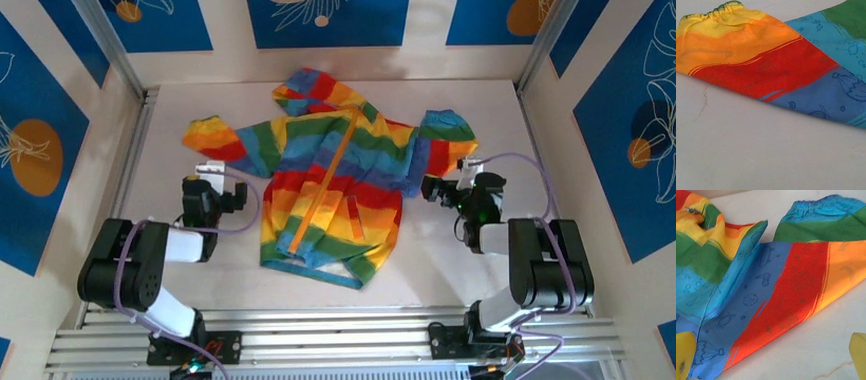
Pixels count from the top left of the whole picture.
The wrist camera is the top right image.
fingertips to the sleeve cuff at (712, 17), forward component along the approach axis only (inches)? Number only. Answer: 8.3
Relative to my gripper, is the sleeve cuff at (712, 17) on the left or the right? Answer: left
